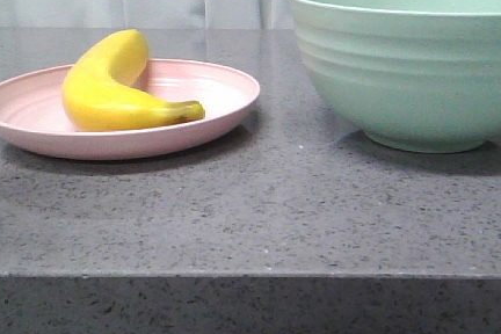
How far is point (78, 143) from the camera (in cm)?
33.1
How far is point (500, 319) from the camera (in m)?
0.258
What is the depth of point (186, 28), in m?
0.836
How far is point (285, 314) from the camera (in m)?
0.258
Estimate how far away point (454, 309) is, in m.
0.257
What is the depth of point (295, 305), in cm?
25.6
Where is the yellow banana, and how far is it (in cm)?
(99, 93), 35.8 cm
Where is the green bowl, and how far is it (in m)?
(412, 65), 0.308 m
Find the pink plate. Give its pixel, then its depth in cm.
(29, 113), 44.1 cm
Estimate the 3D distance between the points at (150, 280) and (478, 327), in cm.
15.0
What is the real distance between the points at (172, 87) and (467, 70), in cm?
27.9
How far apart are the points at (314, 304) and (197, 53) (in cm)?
66.1
